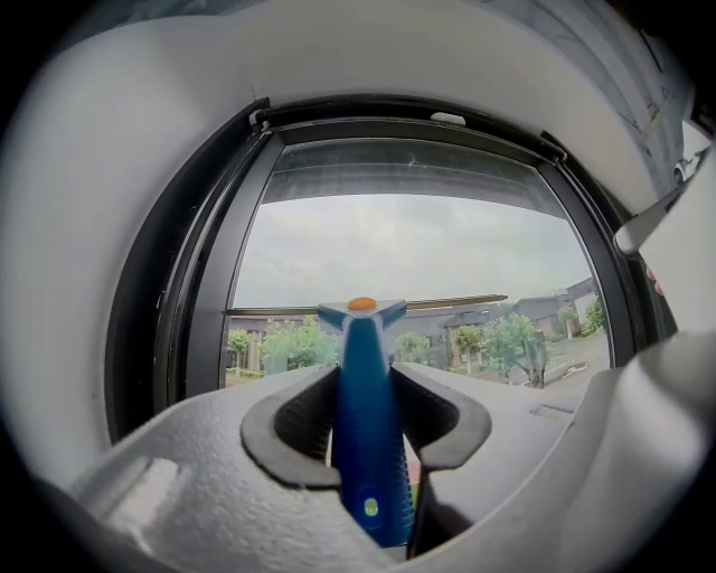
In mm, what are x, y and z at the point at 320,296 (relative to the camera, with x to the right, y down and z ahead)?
(-53, 17, 223)

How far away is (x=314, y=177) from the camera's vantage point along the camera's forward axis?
30.5 centimetres

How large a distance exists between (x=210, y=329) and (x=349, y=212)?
0.26 metres

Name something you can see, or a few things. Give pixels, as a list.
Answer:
- glass (448, 246)

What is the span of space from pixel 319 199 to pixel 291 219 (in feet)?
0.21

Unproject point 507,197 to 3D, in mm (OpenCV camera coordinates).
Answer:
(337, -197, 288)

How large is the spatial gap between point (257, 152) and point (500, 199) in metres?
0.50

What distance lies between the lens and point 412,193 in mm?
287

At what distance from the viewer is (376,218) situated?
0.871ft

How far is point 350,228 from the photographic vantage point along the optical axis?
0.851 feet

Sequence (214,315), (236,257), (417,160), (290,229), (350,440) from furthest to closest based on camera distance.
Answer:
(417,160)
(290,229)
(236,257)
(214,315)
(350,440)

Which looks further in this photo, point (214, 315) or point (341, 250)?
point (341, 250)

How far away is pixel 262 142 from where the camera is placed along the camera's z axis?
0.24 m

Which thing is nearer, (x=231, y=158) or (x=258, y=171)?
(x=231, y=158)

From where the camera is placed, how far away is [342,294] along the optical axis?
0.735 feet

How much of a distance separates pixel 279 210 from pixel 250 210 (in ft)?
0.17

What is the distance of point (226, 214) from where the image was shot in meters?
0.18

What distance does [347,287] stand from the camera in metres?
0.23
